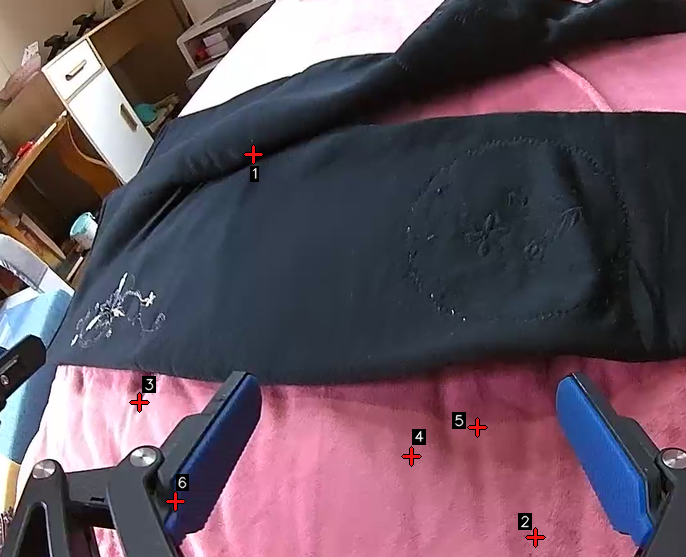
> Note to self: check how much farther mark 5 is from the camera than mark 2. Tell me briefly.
The camera's distance to mark 5 is greater than its distance to mark 2 by 1.9 inches.
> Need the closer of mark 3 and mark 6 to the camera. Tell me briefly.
Between mark 3 and mark 6, the one more in the foreground is mark 6.
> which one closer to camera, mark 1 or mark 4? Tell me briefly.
Between mark 1 and mark 4, the one closer to the camera is mark 4.
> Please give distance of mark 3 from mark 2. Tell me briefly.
The distance from mark 3 to mark 2 is 11.2 inches.
